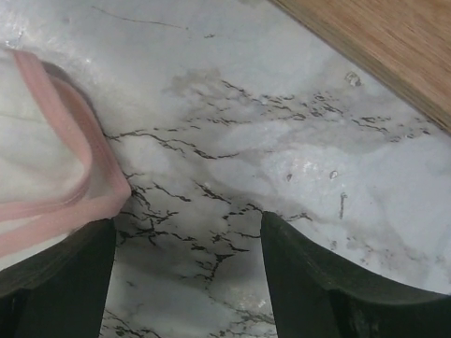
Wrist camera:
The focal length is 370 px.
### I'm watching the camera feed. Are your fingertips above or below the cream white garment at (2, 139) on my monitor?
below

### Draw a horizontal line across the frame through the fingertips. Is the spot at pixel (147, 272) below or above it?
below

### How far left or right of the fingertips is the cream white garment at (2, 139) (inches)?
left: 2.9 inches

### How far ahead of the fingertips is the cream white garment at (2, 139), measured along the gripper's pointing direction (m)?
around 0.023 metres

